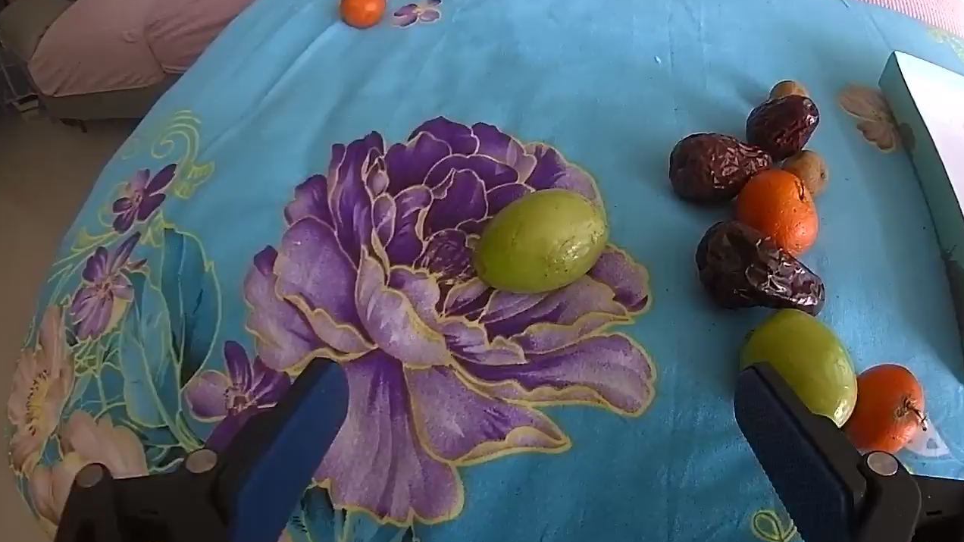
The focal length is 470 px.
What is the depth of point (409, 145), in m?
0.233
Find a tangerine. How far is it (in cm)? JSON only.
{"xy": [776, 202], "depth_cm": 17.5}
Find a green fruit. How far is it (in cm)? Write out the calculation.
Position in the image: (544, 240)
Edge pixels: (478, 276), (600, 210)
Span in the image = √((600 − 478)² + (276 − 210)²) = 139 px
Real span ≈ 5.3 cm
Distance from the camera = focal length × real span ÷ span in the image = 470 × 5.3 ÷ 139 = 17.9 cm
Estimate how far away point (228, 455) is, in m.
0.062
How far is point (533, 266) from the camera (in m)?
0.169
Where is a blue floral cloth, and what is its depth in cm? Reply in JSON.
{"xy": [539, 487], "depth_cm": 14.0}
